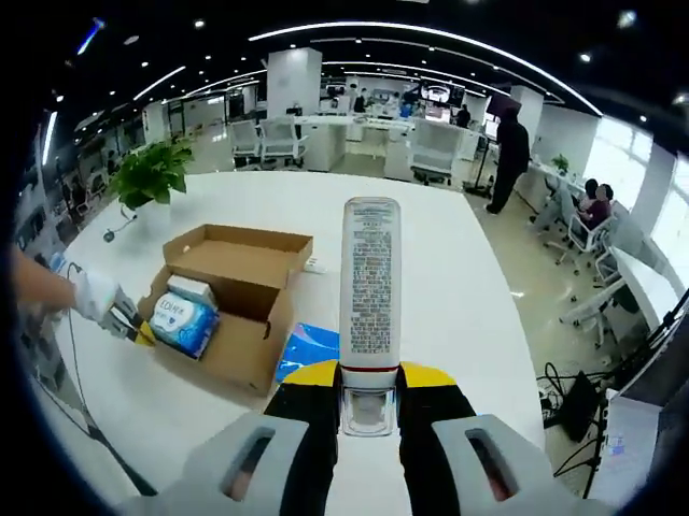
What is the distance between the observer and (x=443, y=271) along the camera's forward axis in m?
0.523

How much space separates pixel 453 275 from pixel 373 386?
0.472 meters

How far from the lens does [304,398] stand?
7.2 cm

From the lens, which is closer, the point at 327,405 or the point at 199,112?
the point at 327,405

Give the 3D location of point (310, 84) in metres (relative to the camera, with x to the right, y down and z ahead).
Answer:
(-1.166, -4.110, 3.972)

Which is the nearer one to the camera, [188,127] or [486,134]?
[486,134]

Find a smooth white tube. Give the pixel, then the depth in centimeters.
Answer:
(369, 290), 9.8 centimeters

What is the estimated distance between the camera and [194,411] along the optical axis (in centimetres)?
22.9

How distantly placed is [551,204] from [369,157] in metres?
3.092

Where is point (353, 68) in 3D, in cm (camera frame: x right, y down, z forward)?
(-18.4, -475.8, 406.5)

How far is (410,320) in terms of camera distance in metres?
0.410

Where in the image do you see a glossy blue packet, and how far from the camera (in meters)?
(307,349), 0.280 meters

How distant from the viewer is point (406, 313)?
42.3 centimetres

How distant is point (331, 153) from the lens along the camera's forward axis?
9.997 ft

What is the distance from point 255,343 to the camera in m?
0.345

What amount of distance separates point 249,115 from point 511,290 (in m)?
6.228

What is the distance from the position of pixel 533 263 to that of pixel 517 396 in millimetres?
2265

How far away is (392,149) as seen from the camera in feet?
8.790
